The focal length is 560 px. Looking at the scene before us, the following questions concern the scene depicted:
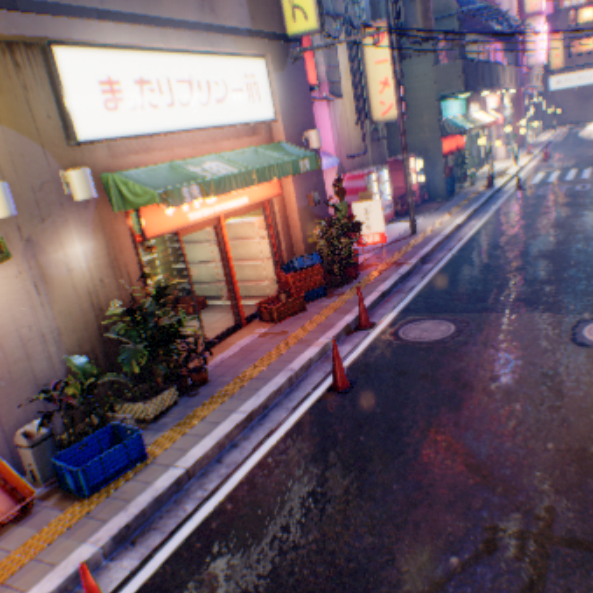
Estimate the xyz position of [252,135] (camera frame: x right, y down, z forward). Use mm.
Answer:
(-925, -3552, 12543)

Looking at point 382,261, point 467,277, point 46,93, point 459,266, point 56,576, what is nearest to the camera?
point 56,576

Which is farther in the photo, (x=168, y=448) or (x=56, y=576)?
(x=168, y=448)

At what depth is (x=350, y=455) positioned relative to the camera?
6.94 metres

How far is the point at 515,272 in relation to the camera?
12941 millimetres

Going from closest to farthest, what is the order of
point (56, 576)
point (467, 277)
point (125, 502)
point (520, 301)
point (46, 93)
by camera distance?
point (56, 576), point (125, 502), point (46, 93), point (520, 301), point (467, 277)

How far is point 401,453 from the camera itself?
22.2 feet

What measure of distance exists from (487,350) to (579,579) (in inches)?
192

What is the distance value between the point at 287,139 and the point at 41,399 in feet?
25.4

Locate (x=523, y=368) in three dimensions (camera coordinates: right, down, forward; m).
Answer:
(3.48, 1.10, 8.27)

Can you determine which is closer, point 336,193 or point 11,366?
point 11,366

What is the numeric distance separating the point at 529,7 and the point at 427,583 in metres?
45.1

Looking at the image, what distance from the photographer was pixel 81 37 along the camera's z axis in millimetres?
8095

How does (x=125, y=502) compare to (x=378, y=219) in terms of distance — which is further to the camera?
(x=378, y=219)

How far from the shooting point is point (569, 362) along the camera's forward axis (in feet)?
26.7

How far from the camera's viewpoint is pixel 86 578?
15.5 feet

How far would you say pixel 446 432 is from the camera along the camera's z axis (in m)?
7.01

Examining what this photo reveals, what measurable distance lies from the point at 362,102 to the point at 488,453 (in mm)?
17010

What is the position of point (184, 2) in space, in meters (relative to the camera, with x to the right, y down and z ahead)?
(-1.90, -5.08, 9.91)

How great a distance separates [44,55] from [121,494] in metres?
5.86

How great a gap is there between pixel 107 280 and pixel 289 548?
199 inches

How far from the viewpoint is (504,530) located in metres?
5.21

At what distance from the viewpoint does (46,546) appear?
606 cm
